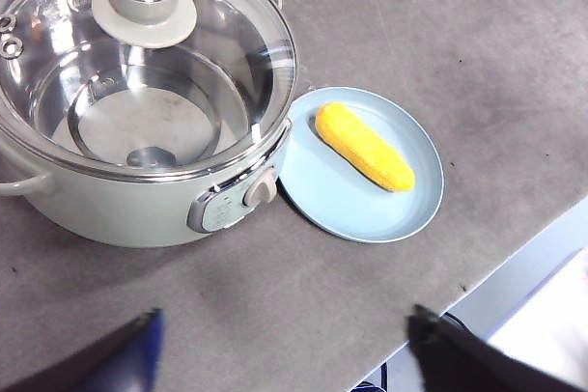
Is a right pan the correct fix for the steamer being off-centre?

no

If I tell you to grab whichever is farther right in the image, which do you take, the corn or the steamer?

the corn

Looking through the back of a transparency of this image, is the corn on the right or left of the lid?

left

